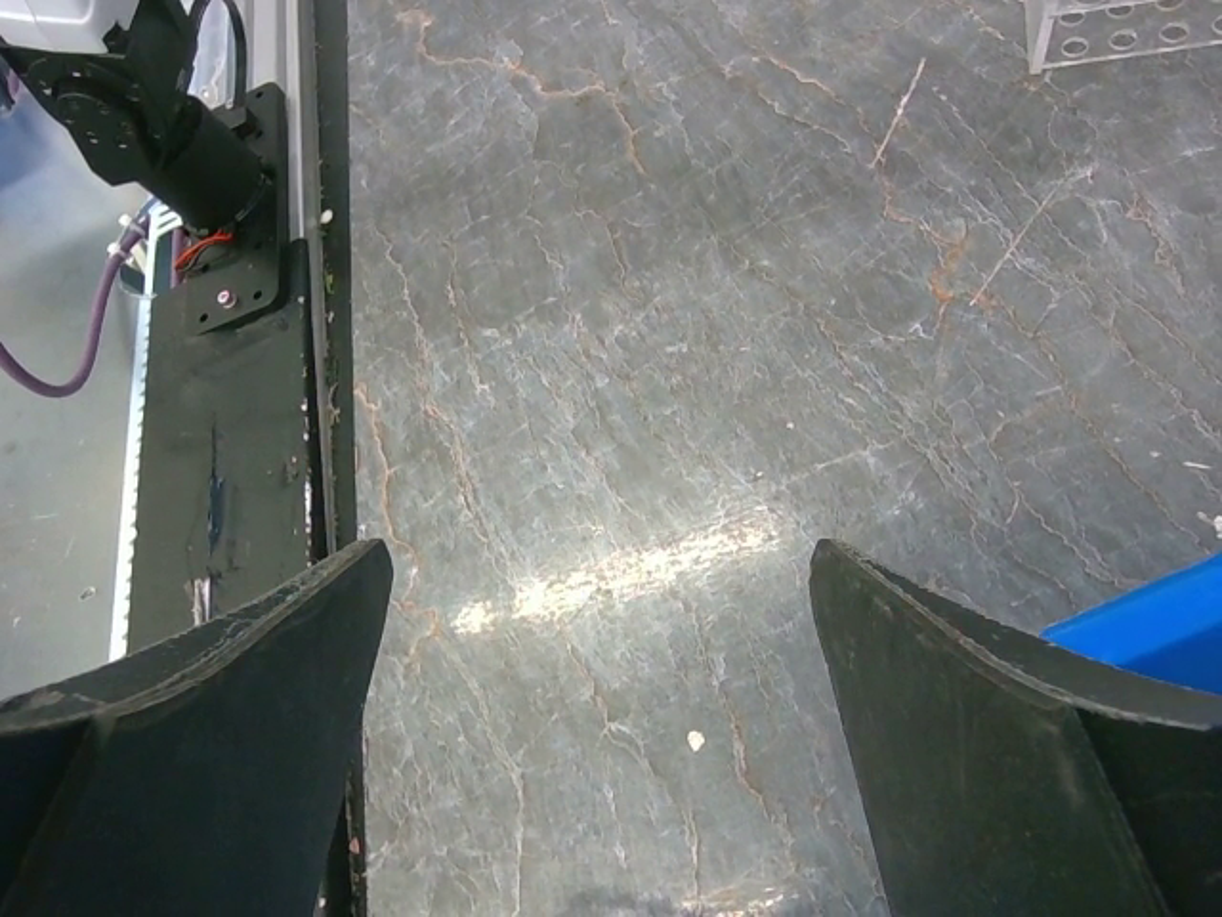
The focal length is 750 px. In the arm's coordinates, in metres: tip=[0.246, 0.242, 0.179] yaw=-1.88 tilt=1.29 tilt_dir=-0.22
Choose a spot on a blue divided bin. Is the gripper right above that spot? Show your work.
Blue divided bin: pixel (1159, 631)
Spot straight below the gripper: (722, 674)
Gap right in the image ≈ 0.123 m
Gap up in the image ≈ -0.007 m, ignoring height (the point only appears above the landing spot because of the viewpoint)
Image right, in the arm's axes = (cos(yaw), sin(yaw)) = (cos(-1.88), sin(-1.88)) = (-0.304, -0.953)
Image up, in the arm's axes = (-sin(yaw), cos(yaw)) = (0.953, -0.304)
Move = gap right · image right + gap up · image up = 0.123 · (-0.304, -0.953) + (-0.007) · (0.953, -0.304) = (-0.044, -0.115) m
Goal = tip + move = (0.246, 0.242) + (-0.044, -0.115) = (0.202, 0.127) m
Distance to move = √((-0.044)² + (-0.115)²) = 0.123 m
Lined up (within 0.02 m)? 0.123 ≥ 0.02, so no
